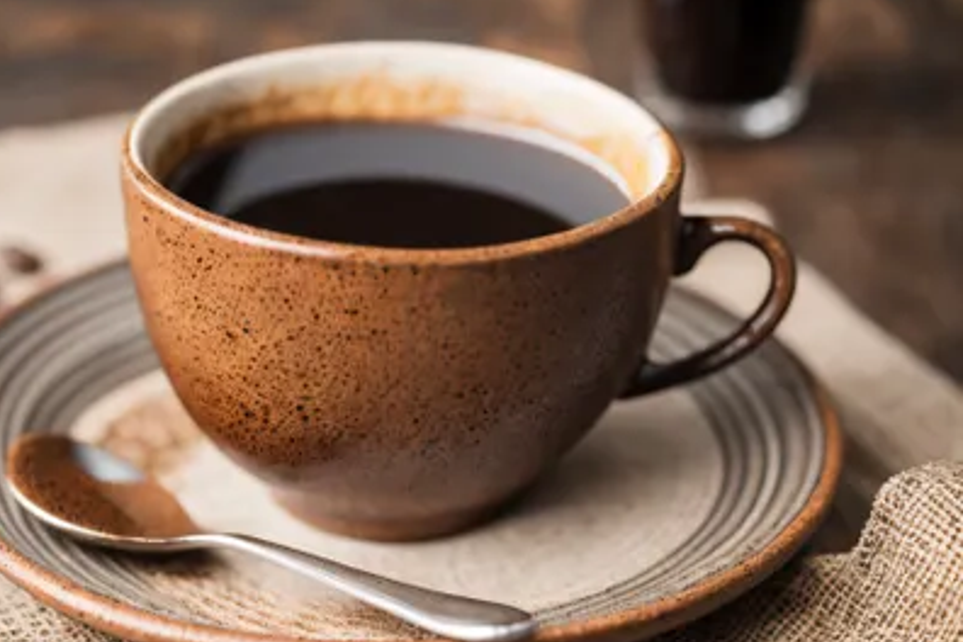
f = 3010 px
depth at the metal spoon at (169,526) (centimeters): 49.7
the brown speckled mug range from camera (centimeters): 46.9
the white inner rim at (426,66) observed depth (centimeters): 54.7
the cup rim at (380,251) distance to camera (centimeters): 46.5
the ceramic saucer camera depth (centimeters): 49.7
